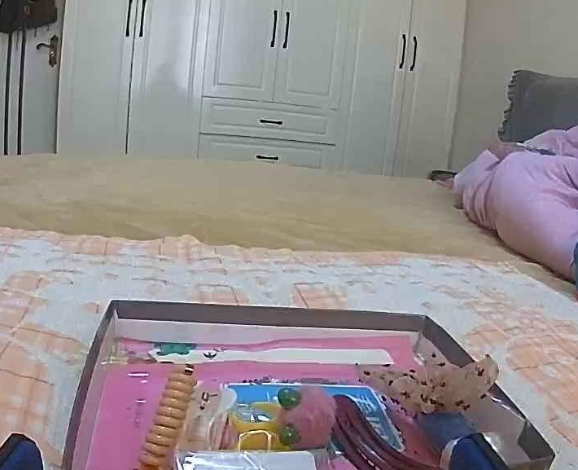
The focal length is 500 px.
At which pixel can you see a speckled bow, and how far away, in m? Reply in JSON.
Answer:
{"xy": [431, 380], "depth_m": 0.325}

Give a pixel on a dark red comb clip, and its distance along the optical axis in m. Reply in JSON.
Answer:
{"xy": [370, 441], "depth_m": 0.316}

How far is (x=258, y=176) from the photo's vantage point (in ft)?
4.90

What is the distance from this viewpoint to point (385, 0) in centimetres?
277.5

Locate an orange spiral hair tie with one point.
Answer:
(168, 421)

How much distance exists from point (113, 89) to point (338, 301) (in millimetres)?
2405

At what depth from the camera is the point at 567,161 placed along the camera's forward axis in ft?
3.21

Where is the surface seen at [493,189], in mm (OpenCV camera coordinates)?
(475, -116, 1098)

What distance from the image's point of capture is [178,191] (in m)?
1.13

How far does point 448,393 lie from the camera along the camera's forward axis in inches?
12.41

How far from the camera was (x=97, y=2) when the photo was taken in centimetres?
240.9

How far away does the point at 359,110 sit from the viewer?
9.574ft

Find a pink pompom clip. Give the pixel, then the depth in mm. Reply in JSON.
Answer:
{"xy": [309, 417], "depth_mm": 290}

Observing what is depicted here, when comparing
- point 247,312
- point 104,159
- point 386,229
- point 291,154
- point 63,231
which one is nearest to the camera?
point 247,312

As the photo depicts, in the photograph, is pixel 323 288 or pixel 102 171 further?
pixel 102 171

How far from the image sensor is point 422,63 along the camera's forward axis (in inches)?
115.26

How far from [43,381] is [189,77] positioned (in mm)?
2547

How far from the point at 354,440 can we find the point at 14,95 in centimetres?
329.8

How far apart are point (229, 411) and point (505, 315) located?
432 millimetres

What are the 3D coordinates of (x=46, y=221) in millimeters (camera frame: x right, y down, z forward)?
(-401, -32, 770)
